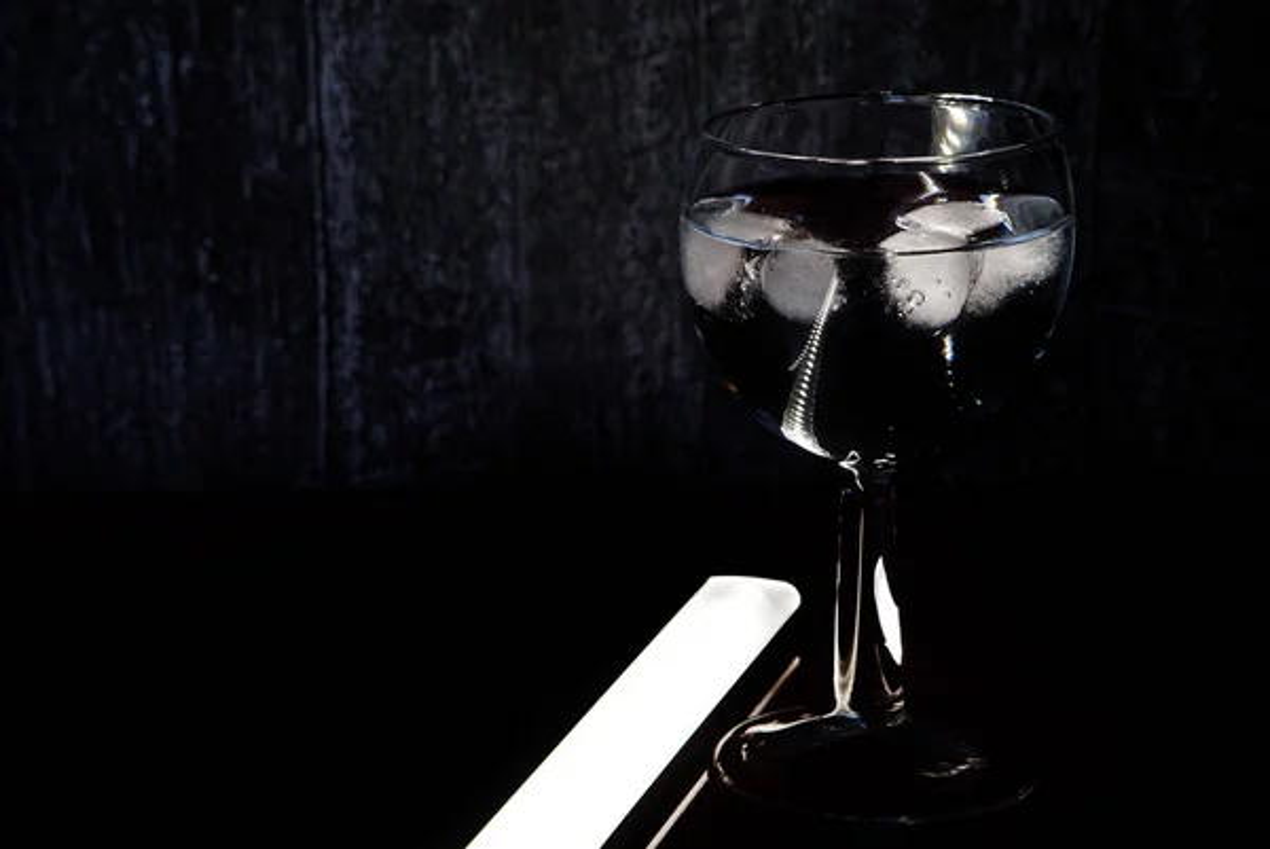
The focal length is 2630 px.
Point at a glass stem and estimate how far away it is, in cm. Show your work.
Pixel: (864, 595)
Edge pixels: (864, 460), (868, 723)
Apparent size = sqrt((868 - 864)^2 + (723 - 460)^2) = 263 px
True size: about 5.9 cm
Distance from the camera = focal length * true size / apparent size = 2630 * 5.9 / 263 = 59.0 cm
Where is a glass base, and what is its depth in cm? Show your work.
Pixel: (862, 771)
Edge pixels: (718, 754), (1031, 784)
Apparent size = sqrt((1031 - 718)^2 + (784 - 754)^2) = 314 px
True size: about 6.8 cm
Distance from the camera = focal length * true size / apparent size = 2630 * 6.8 / 314 = 57.0 cm
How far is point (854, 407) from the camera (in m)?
0.537
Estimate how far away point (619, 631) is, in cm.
64.0
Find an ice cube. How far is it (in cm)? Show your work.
Pixel: (1019, 255)
Edge pixels: (978, 314), (1053, 200)
Apparent size = sqrt((1053 - 978)^2 + (314 - 200)^2) = 136 px
True size: about 2.7 cm
Distance from the camera = focal length * true size / apparent size = 2630 * 2.7 / 136 = 52.2 cm
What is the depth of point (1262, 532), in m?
0.695
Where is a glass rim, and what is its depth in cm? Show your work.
Pixel: (887, 98)
Edge pixels: (701, 132), (1061, 128)
Apparent size = sqrt((1061 - 701)^2 + (132 - 128)^2) = 360 px
True size: about 7.4 cm
Distance from the camera = focal length * true size / apparent size = 2630 * 7.4 / 360 = 54.1 cm
